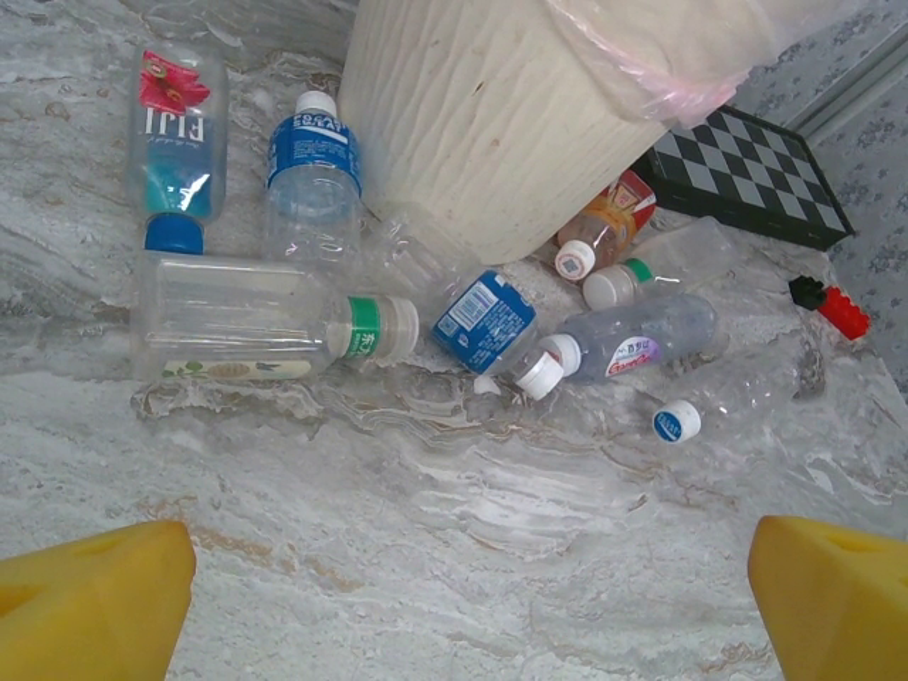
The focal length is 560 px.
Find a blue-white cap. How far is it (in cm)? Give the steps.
Pixel: (680, 420)
Endpoints: (654, 429), (698, 415)
Size in the image = √((698 - 654)² + (429 - 415)²) = 46 px
Real size ≈ 3.5 cm
Distance from the camera = focal length · real size / size in the image = 560 · 3.5 / 46 = 42.6 cm
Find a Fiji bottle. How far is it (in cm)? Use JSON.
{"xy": [175, 142], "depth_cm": 32.5}
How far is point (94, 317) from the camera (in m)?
0.31
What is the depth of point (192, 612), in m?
0.27
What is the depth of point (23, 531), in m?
0.26
